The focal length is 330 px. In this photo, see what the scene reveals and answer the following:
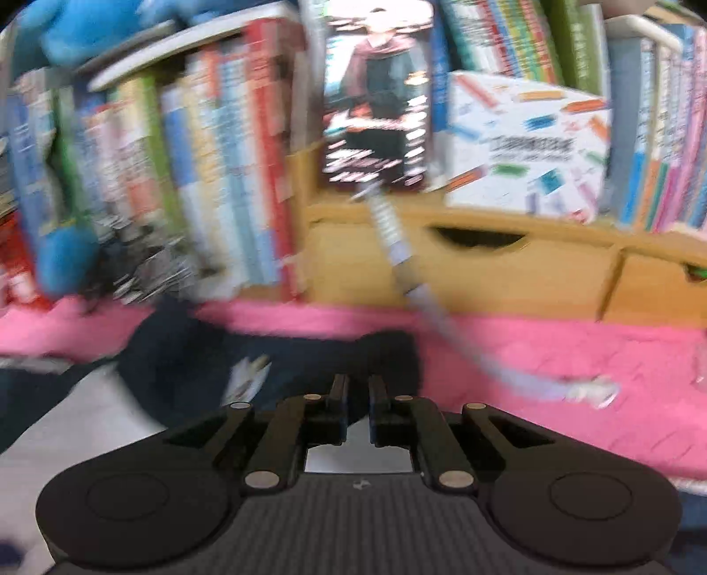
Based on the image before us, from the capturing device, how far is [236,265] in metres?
0.312

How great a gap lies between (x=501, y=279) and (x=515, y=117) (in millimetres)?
119

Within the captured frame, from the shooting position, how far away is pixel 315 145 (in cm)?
22.3

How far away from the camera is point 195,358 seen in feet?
0.667

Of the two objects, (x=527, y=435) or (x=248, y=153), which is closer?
(x=527, y=435)

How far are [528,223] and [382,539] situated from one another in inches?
8.92

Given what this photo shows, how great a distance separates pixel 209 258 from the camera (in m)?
0.315

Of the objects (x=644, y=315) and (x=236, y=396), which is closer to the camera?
(x=236, y=396)

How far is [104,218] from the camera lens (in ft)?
0.881

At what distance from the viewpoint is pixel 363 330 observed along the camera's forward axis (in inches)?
9.71

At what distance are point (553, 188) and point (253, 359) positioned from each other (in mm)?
243

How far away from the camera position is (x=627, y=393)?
187 millimetres

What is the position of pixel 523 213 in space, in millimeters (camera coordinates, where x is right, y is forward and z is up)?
(117, 213, 65)

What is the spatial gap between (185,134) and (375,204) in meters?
0.191

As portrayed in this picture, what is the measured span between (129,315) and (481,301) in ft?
1.040

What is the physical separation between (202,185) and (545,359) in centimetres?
32.6

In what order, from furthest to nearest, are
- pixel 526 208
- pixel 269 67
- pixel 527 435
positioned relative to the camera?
pixel 526 208, pixel 269 67, pixel 527 435

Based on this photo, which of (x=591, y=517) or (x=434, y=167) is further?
(x=434, y=167)

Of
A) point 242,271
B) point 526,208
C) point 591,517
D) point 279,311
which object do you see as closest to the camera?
point 591,517

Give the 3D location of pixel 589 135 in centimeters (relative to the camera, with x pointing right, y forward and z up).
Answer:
(15.9, 16.9, 11.7)

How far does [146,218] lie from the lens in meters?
0.274

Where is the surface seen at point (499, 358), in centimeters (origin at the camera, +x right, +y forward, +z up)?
(9.9, 22.1, -3.8)

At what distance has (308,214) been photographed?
235 mm
